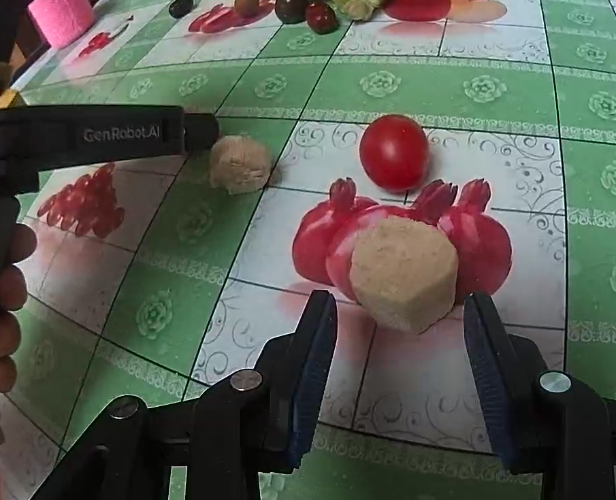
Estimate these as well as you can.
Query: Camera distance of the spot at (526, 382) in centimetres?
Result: 7.4 cm
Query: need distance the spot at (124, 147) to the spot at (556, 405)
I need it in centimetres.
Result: 13.6 cm
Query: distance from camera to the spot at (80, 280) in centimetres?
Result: 20.2 cm
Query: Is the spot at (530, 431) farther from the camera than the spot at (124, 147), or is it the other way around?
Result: the spot at (124, 147)
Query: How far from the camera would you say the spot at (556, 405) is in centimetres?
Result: 6.5 cm
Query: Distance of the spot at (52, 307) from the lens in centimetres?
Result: 20.0 cm
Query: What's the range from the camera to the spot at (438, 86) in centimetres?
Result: 20.0 cm
